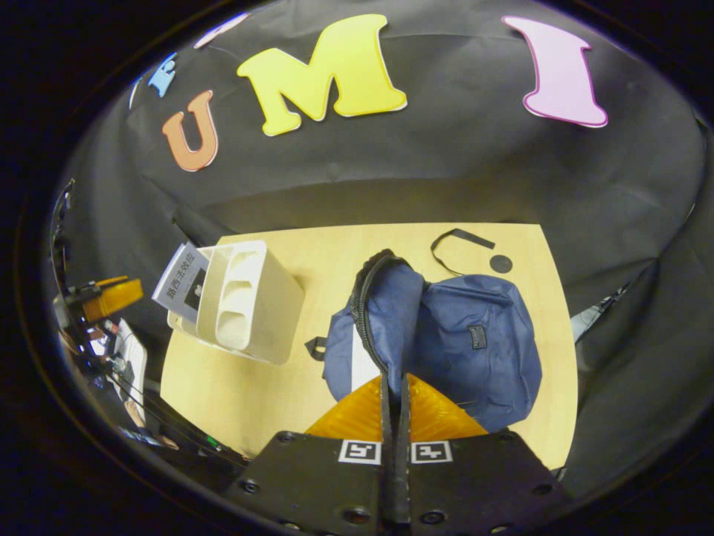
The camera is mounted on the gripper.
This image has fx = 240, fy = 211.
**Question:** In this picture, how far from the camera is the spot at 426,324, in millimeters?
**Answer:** Its depth is about 395 mm.

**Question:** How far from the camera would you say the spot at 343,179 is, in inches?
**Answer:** Somewhere near 21 in.

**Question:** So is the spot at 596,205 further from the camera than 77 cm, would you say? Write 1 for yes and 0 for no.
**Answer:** 0

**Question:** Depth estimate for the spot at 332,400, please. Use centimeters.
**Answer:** Somewhere near 40 cm.

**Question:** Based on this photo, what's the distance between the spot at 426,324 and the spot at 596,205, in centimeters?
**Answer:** Approximately 53 cm.

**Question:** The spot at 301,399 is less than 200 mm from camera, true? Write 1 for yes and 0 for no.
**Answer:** 0

